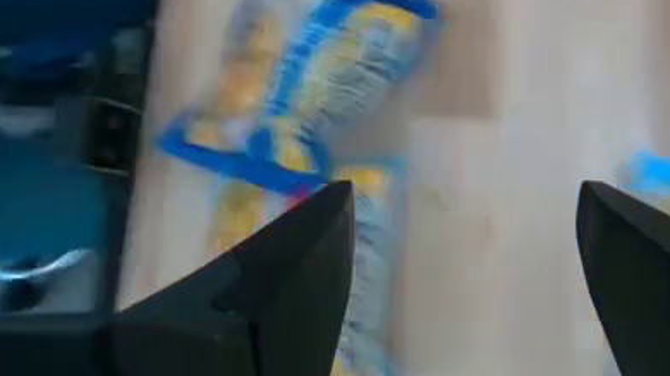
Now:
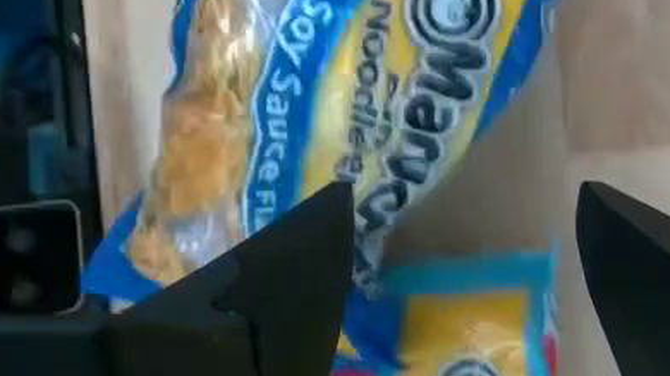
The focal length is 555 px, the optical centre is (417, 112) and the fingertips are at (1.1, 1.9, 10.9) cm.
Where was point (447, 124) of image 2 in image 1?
[370, 84]
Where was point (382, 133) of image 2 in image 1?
[339, 85]
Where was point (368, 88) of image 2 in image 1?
[335, 64]
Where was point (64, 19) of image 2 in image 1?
[153, 12]
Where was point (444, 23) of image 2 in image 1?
[374, 41]
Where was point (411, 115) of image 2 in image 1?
[354, 79]
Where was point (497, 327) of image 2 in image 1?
[374, 175]
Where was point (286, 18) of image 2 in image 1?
[300, 28]
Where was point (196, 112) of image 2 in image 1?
[242, 65]
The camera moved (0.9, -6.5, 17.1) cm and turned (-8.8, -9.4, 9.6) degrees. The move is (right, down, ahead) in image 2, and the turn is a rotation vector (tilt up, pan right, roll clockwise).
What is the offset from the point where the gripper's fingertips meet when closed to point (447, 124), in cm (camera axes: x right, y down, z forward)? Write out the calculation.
Match in image 1: (370, 84)
Lens distortion: small
With the camera's turn undone = (370, 84) rotated by (8.8, 9.4, -9.6) degrees = (450, -2)
Disparity in y = -2 - 124 = -126 px
Pixels from centre = -2 - 112 = -114 px
Depth = (focal length × move down - pixels from centre × move ahead) / disparity = (555 × (-6.5) - (-114) × 17.1) / (-126) = (-3607.5 - (-1949.4)) / (-126) = -1658.1 / (-126) = 13.2 cm
Right of the camera = (x - centre x) × depth / focal length = (447 - 417) × 13.2 / 555 = 0.7 cm
Down from the camera = (y - centre y) × depth / focal length = (124 - 112) × 13.2 / 555 = 0.3 cm
Offset = (right, down, depth) - fingertips = (0.7, 0.3, 13.2) - (1.1, 1.9, 10.9) = (-0.4, -1.6, 2.3) cm
Between the fingers? no
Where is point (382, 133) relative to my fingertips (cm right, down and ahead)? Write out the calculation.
Match in image 1: (339, 85)
Lens distortion: small
With the camera's turn undone = (339, 85) rotated by (8.8, 9.4, -9.6) degrees = (419, 5)
Disparity in y = 5 - 133 = -128 px
Pixels from centre = 5 - 112 = -107 px
Depth = (focal length × move down - pixels from centre × move ahead) / disparity = (555 × (-6.5) - (-107) × 17.1) / (-128) = (-3607.5 - (-1829.7)) / (-128) = -1777.8 / (-128) = 13.9 cm
Right of the camera = (x - centre x) × depth / focal length = (382 - 417) × 13.9 / 555 = -0.9 cm
Down from the camera = (y - centre y) × depth / focal length = (133 - 112) × 13.9 / 555 = 0.5 cm
Offset = (right, down, depth) - fingertips = (-0.9, 0.5, 13.9) - (1.1, 1.9, 10.9) = (-2.0, -1.4, 3.0) cm
Between the fingers? no
